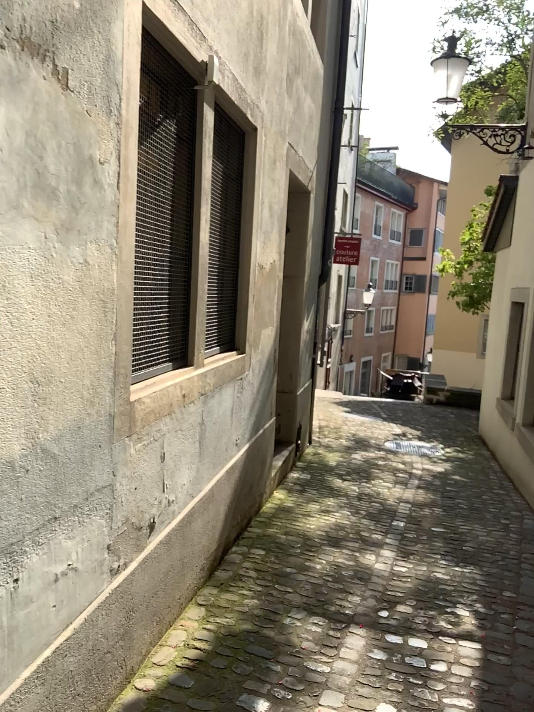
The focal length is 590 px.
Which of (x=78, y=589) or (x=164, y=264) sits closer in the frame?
(x=78, y=589)

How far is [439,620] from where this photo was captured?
280 centimetres

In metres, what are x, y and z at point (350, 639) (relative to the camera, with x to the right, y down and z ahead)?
(0.36, 1.24, 2.57)

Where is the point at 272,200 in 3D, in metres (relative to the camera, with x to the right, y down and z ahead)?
(0.03, -1.02, 3.94)

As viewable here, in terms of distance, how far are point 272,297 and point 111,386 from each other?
2541mm

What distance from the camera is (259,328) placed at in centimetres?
391

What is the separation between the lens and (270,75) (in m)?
3.60

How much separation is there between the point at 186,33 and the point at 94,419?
4.91ft

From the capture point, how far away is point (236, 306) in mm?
3447

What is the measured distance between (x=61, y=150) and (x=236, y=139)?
6.47 feet

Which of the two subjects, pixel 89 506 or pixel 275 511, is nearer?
pixel 89 506

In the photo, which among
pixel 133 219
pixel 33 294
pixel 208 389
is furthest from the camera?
pixel 208 389

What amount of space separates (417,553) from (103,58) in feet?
10.4

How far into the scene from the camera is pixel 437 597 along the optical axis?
304 cm

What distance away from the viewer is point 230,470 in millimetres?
3393

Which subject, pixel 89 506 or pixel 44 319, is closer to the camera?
pixel 44 319

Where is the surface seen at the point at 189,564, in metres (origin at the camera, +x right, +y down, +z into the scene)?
(-0.37, 0.99, 2.79)

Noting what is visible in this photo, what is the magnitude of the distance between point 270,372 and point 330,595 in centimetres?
196

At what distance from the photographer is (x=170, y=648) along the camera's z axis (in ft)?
7.79

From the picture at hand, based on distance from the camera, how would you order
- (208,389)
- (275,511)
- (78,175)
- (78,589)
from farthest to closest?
(275,511) > (208,389) > (78,589) > (78,175)

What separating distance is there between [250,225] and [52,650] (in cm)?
248

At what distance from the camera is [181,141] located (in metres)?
2.45

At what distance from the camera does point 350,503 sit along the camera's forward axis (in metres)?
4.60
